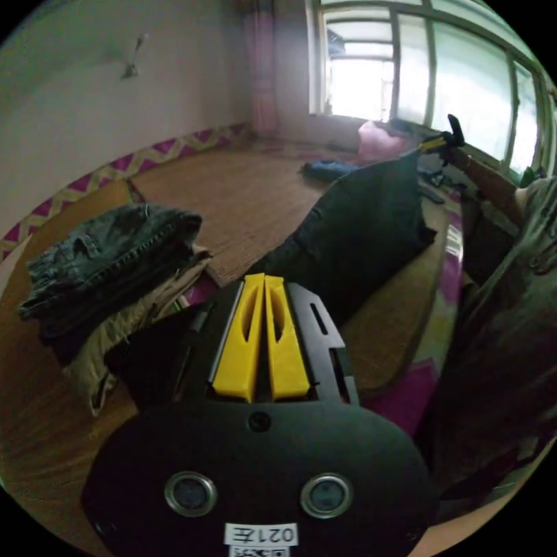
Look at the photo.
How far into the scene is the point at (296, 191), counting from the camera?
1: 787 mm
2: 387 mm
1: 787 mm
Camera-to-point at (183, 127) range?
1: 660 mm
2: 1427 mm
2: 1427 mm
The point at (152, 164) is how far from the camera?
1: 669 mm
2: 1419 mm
2: 1419 mm
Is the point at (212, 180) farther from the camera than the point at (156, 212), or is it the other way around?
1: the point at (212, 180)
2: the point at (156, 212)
1: the point at (212, 180)
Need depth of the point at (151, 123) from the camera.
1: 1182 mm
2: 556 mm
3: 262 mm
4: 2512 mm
1: 1182 mm
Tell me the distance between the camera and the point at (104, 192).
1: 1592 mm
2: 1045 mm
2: 1045 mm
